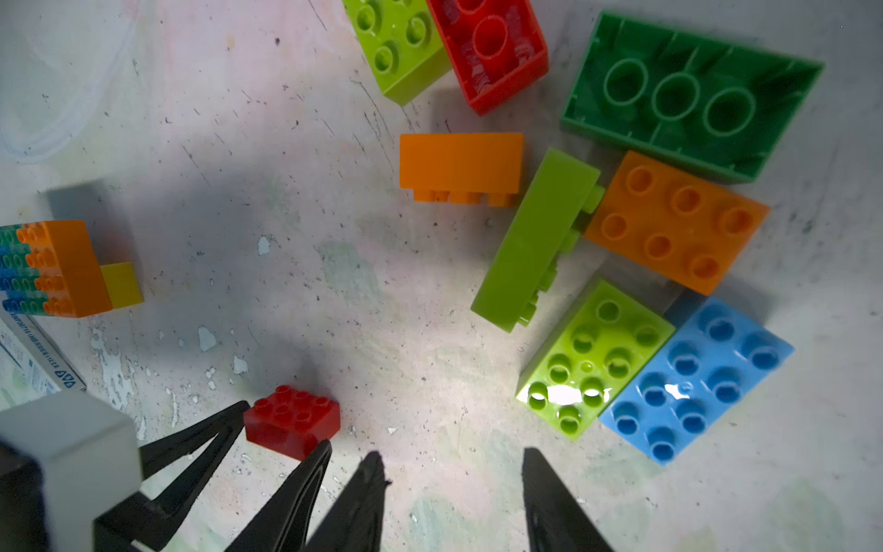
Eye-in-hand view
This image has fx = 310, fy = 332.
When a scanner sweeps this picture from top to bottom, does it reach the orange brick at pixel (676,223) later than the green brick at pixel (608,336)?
no

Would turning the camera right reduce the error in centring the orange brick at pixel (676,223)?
yes

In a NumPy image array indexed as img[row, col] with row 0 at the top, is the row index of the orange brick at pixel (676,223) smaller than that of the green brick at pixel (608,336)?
yes

